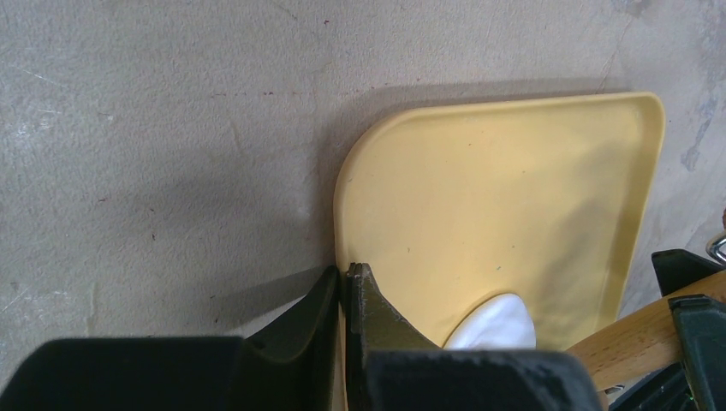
Suppose the picture were reflected as in a mirror. Where would the wooden roller sit relative to the gripper, left or right?

Left

Should an alarm that triggers when the wooden roller is left of the gripper in the camera view stay silent?

Yes

From the camera's view, to which side is the gripper displaced from the white dough, right or left?

Left

